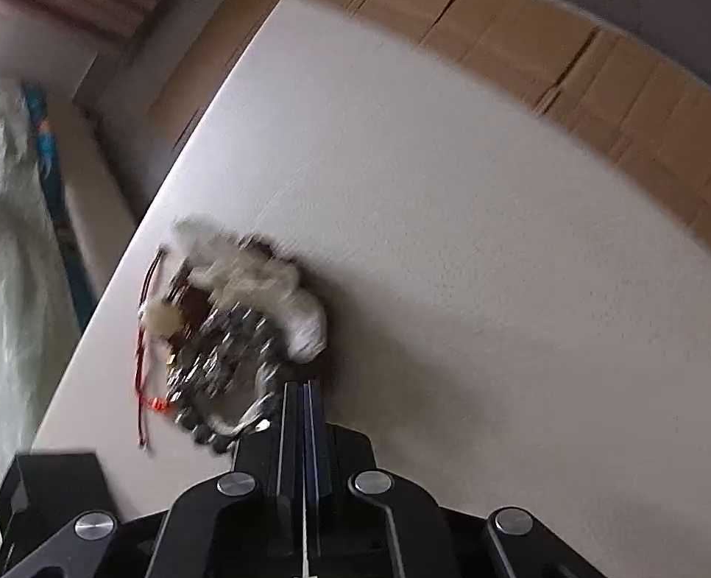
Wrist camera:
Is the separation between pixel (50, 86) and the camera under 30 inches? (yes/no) No.
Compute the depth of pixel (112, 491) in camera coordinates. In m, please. It's roughly 0.244 meters from the lens.
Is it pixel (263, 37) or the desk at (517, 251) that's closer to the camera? Looks like the desk at (517, 251).
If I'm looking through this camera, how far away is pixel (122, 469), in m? Depth: 0.241 meters.
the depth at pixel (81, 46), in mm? That's 1198 millimeters.
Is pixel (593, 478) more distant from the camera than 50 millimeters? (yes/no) Yes.
